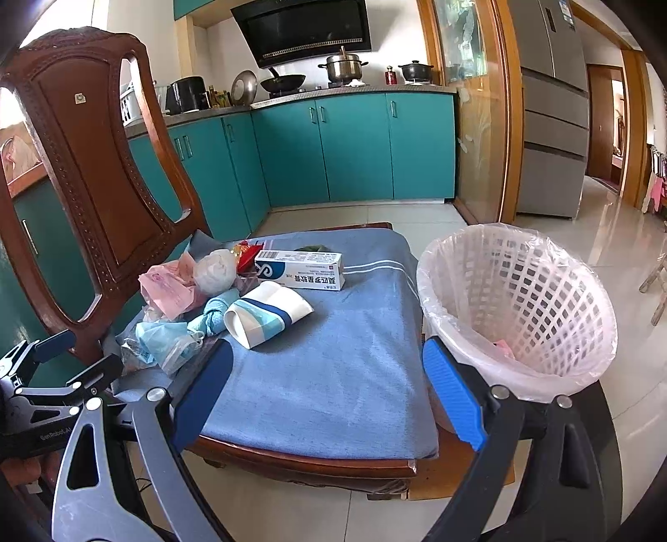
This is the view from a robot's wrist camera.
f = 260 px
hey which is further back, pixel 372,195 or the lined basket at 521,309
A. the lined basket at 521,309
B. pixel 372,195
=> B.
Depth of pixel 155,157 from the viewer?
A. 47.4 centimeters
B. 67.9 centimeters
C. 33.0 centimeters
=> B.
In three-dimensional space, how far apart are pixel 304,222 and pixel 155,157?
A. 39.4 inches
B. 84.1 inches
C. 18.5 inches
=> A.
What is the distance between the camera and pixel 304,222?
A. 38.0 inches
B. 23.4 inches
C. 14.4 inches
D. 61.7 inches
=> D.
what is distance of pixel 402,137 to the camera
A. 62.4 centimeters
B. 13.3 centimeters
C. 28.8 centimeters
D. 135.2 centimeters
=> D.
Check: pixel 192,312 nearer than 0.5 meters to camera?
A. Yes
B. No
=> A.
